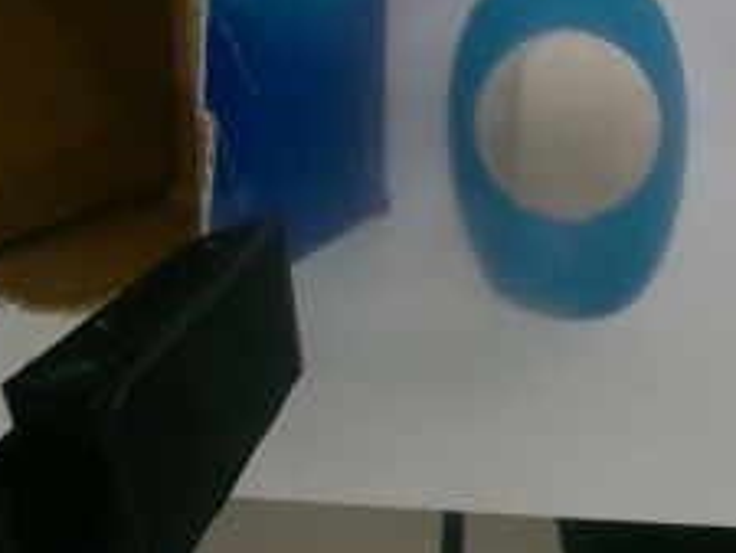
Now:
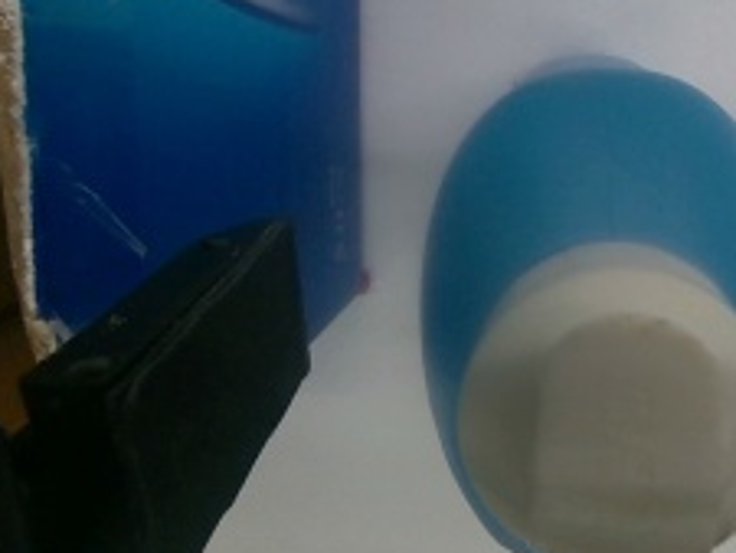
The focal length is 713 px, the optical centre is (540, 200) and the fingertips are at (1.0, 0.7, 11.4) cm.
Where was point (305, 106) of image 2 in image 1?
[347, 49]
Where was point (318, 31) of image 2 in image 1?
out of view
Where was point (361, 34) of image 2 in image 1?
[387, 1]
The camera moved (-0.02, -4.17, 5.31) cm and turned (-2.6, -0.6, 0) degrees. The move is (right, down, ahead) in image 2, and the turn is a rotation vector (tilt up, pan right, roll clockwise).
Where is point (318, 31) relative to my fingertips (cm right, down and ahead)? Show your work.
Same point in image 1: out of view, so can't triangulate
Depth by eye ≈ 20.1 cm
Right of the camera = (x - centre x) × depth / focal length = (318 - 540) × 20.1 / 713 = -6.3 cm
Down from the camera = (y - centre y) × depth / focal length = (31 - 200) × 20.1 / 713 = -4.8 cm
Offset = (right, down, depth) - fingertips = (-6.3, -4.8, 20.1) - (1.0, 0.7, 11.4) = (-7.3, -5.5, 8.7) cm
Would closing now pinch that exact spot? no
